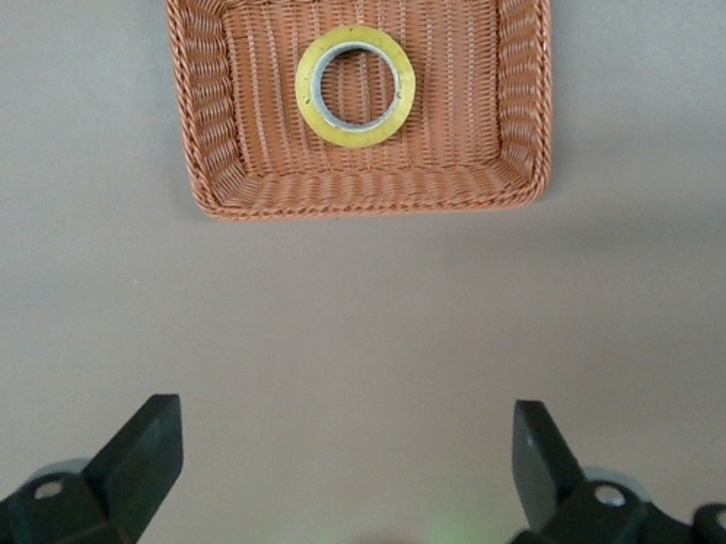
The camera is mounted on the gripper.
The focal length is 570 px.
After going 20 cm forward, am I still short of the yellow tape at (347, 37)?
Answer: yes
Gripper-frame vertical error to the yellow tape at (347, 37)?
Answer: up: 19.6 cm
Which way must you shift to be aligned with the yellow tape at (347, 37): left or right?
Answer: left
